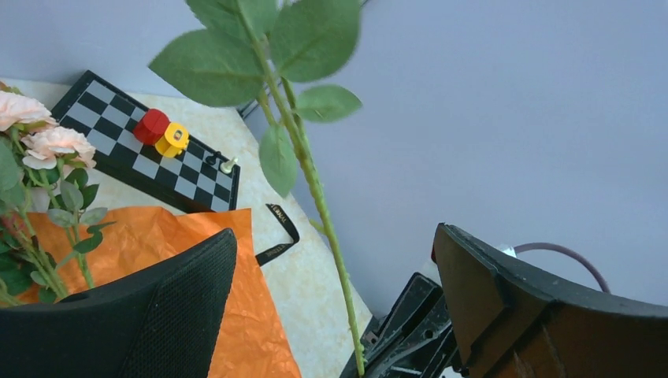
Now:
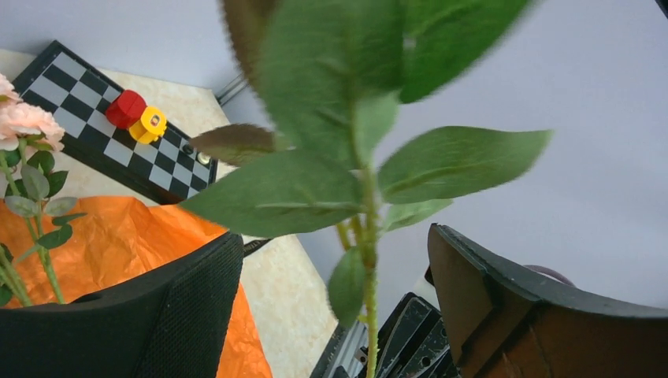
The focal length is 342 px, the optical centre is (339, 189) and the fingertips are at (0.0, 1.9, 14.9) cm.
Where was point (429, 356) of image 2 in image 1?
[432, 329]
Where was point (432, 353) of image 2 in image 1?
[434, 327]
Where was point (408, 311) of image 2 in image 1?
[412, 288]
